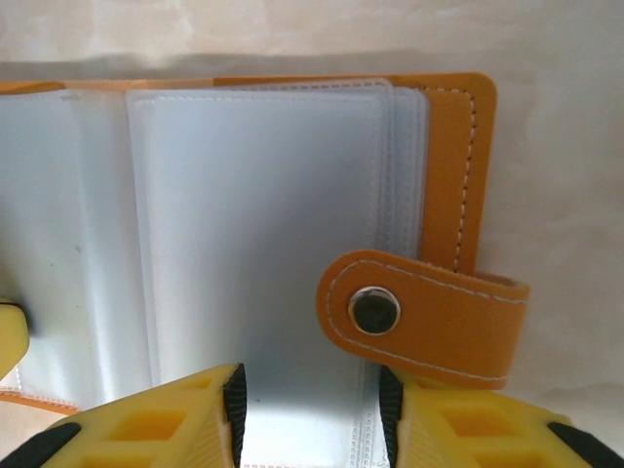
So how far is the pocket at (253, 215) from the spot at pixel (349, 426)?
5.7 centimeters.

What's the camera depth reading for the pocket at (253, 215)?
8.5 centimeters.

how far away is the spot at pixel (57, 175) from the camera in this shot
9.8 centimeters.

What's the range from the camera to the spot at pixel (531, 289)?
8.4 centimeters.

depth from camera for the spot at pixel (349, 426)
9.5 centimeters.

